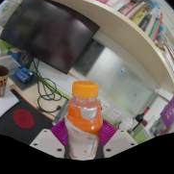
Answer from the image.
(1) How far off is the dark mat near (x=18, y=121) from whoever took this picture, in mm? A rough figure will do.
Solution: 193
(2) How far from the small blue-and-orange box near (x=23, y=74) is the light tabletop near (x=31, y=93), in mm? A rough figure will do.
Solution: 118
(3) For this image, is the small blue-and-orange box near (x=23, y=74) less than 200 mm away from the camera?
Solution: no
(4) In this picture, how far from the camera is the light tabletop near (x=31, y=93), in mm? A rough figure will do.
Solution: 355
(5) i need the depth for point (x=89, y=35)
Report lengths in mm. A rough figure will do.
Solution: 365
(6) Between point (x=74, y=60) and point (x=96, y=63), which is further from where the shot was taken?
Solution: point (x=96, y=63)
